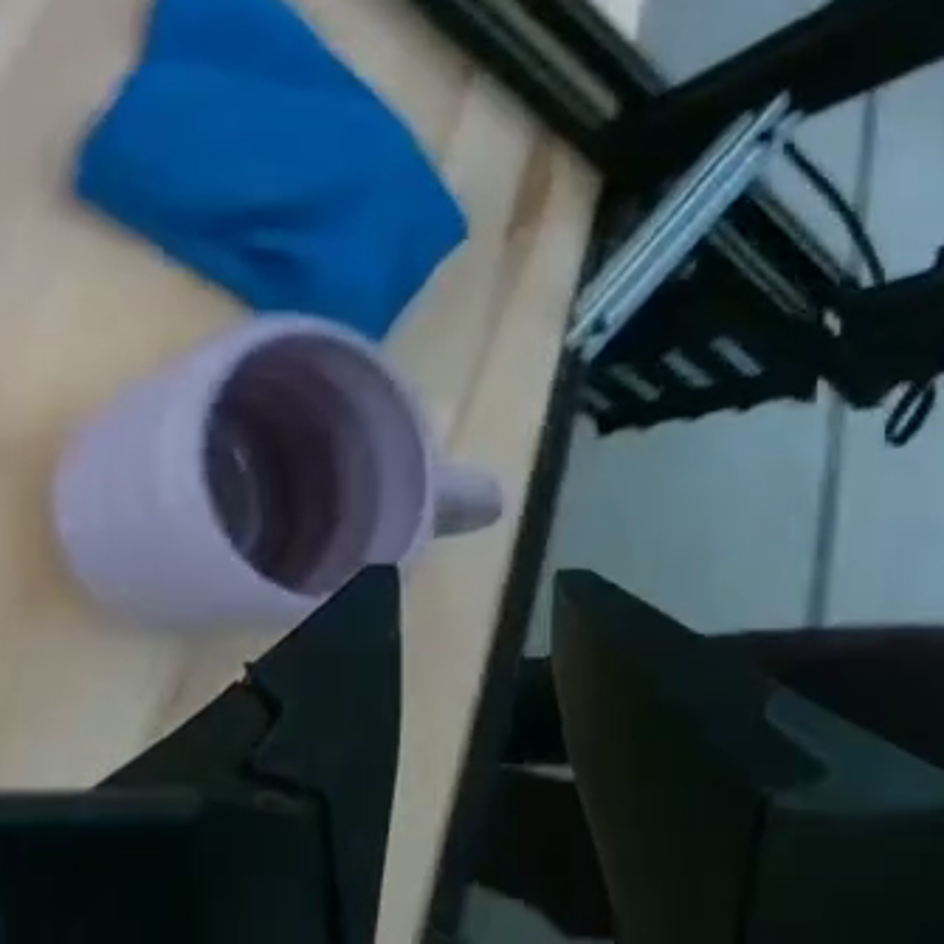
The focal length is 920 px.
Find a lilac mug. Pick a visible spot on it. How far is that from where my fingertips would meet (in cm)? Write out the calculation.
Where the fingertips would meet: pixel (481, 606), depth: about 11.0 cm
Lilac mug: pixel (255, 477), depth: about 33.5 cm
Ahead = object depth - fingertip depth = 33.5 - 11.0 = 22.5 cm
Right of the fingertips: about -6.2 cm
Down from the fingertips: about -0.8 cm
Total distance = sqrt(ahead^2 + right^2 + down^2) = sqrt(22.5^2 + (-6.2)^2 + (-0.8)^2) = 23.4 cm
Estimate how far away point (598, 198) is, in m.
0.505
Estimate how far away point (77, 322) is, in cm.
31.8
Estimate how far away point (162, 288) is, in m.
0.339
